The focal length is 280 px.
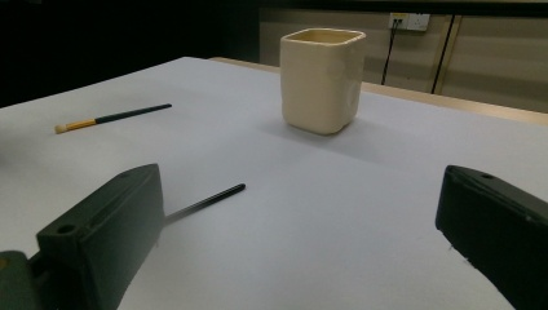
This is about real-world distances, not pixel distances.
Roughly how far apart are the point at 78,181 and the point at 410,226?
319 millimetres

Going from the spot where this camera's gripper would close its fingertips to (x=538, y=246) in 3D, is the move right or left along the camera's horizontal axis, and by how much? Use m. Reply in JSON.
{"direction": "right", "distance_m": 0.048}

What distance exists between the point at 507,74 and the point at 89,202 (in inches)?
61.83

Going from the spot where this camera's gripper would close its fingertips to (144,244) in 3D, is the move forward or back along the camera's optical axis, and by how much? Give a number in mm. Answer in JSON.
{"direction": "back", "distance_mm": 35}

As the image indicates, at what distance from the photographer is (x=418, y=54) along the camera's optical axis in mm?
1335

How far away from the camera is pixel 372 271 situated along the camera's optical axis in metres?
0.190

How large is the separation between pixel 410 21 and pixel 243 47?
2.567 ft

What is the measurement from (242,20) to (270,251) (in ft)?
4.297

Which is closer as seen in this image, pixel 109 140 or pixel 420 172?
pixel 420 172

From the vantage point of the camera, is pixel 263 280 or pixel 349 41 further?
pixel 349 41

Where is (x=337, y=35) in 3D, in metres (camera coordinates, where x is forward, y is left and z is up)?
(0.350, -0.081, 0.148)

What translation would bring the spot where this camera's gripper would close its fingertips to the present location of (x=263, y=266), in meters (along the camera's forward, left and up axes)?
(0.084, 0.016, -0.073)

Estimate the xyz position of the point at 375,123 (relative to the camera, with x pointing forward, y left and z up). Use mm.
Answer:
(371, -135, 40)

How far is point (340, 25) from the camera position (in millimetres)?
1457

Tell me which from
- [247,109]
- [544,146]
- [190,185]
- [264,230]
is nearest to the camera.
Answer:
[264,230]

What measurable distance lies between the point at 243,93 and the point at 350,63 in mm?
221

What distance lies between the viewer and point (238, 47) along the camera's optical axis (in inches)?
52.68

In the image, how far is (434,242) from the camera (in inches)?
8.18

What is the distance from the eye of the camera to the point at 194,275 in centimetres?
19.3

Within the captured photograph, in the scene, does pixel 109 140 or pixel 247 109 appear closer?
pixel 109 140

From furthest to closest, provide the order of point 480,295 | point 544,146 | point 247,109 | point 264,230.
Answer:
point 247,109, point 544,146, point 264,230, point 480,295

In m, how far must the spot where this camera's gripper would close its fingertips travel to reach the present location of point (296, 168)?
0.182

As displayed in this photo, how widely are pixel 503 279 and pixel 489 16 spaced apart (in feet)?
3.644

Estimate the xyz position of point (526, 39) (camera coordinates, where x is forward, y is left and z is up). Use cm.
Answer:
(110.4, -100.1, 45.3)

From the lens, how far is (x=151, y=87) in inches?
20.84

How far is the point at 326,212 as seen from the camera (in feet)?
0.783

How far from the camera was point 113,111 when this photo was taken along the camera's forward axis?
17.28 inches
